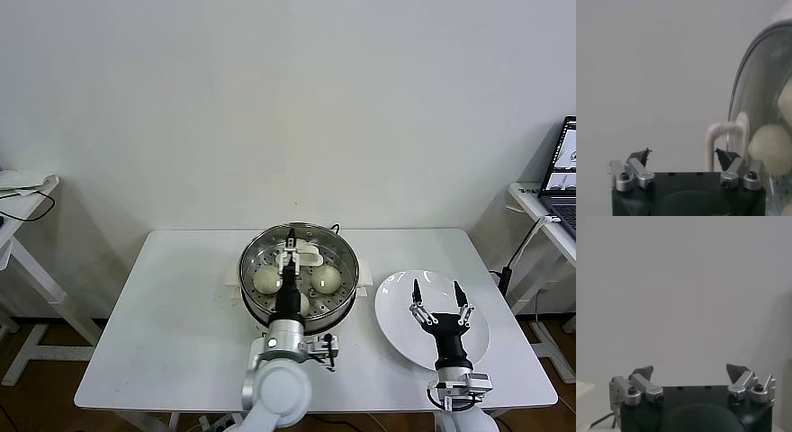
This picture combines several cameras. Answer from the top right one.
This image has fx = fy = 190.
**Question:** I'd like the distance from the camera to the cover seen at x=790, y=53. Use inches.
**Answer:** Looks like 8.8 in.

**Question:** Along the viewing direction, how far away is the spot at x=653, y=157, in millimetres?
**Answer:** 514 mm or so.

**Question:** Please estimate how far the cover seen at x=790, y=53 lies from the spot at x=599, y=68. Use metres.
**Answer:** Best guess: 0.438 m.

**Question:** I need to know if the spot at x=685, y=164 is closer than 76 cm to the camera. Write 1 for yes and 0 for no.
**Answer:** 1

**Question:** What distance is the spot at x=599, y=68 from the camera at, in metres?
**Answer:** Roughly 0.495 m from the viewpoint.

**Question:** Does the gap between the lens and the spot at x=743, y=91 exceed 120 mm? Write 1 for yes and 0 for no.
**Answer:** 1

